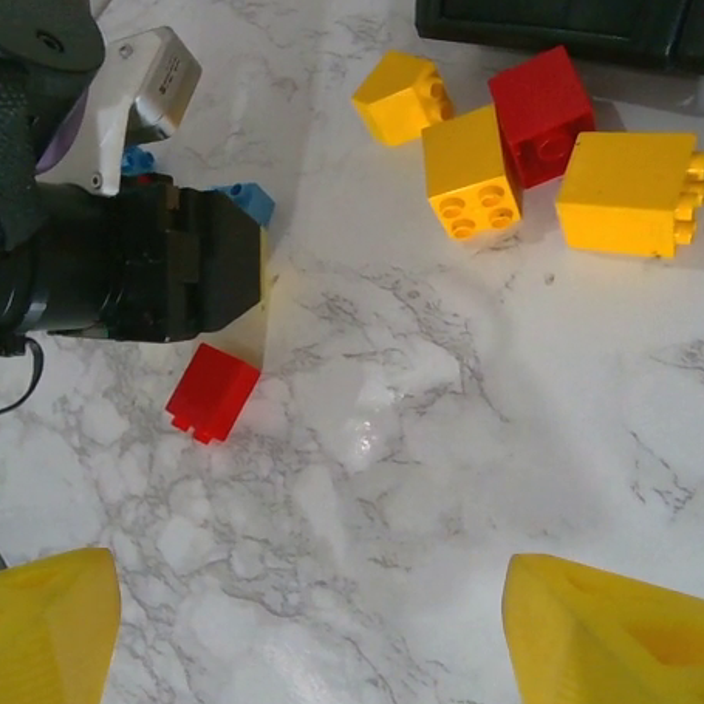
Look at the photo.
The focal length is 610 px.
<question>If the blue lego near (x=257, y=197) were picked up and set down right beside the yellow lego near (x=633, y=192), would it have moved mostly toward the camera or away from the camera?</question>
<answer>toward the camera</answer>
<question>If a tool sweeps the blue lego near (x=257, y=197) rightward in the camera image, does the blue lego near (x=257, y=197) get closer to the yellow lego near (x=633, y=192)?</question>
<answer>yes</answer>
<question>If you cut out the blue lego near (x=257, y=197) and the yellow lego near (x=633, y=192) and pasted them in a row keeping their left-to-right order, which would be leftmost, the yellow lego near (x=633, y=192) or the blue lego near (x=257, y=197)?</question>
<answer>the blue lego</answer>
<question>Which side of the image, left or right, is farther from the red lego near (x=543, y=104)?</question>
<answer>left</answer>
